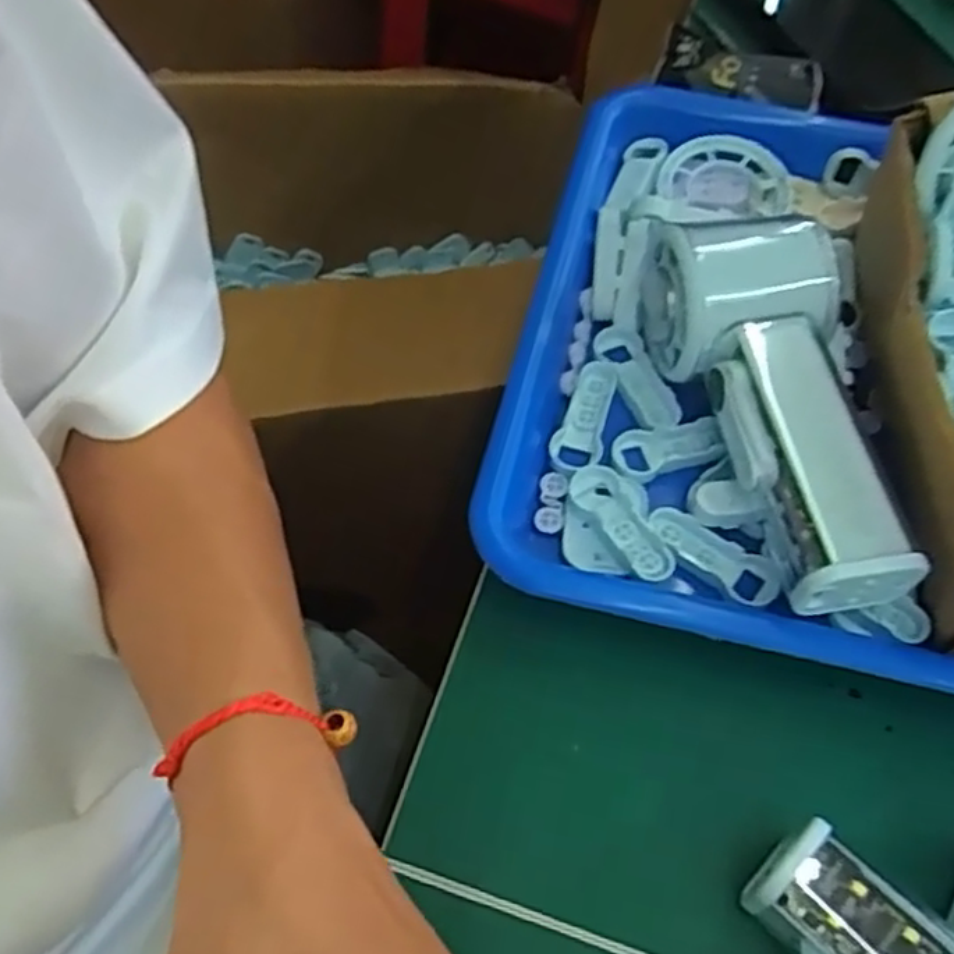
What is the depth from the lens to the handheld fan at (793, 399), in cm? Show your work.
Edge pixels: (721, 221), (836, 613)
Actual span across the view ~ 14.6 cm
Apparent span = sqrt((836 - 721)**2 + (613 - 221)**2) = 409 px
Focal length ~ 890 px
Depth = focal length * actual span / apparent span = 890 * 14.6 / 409 = 31.8 cm
